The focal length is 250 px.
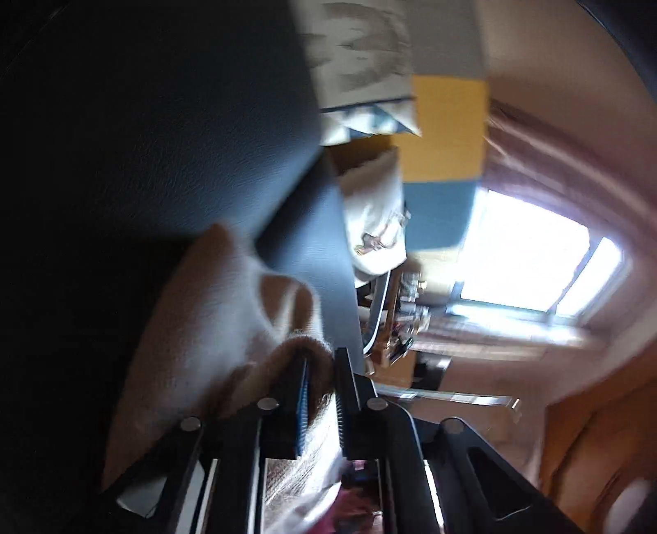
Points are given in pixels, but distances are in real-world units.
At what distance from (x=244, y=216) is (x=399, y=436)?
136mm

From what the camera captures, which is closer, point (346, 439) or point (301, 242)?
point (346, 439)

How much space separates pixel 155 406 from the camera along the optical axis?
65 mm

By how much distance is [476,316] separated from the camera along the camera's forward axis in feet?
5.559

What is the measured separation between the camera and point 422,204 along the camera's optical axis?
0.854m

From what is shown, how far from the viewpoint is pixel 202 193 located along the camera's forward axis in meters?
0.106

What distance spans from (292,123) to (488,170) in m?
0.965

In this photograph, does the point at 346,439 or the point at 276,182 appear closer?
the point at 346,439

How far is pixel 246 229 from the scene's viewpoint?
146 mm

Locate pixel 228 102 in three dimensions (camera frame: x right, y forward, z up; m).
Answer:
(-0.053, 0.106, 0.102)

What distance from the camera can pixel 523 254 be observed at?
4.082 feet

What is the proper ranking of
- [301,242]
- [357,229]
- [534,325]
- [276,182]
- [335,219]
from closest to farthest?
[276,182] < [301,242] < [335,219] < [357,229] < [534,325]

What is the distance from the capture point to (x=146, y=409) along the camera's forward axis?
62 mm

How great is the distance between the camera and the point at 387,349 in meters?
1.436

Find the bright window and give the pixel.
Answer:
[534, 263]

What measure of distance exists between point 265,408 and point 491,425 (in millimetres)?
3619

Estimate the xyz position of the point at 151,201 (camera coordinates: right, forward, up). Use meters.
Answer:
(-0.069, 0.080, 0.034)

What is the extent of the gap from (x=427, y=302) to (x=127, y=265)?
1908 millimetres

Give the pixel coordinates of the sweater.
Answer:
(213, 295)
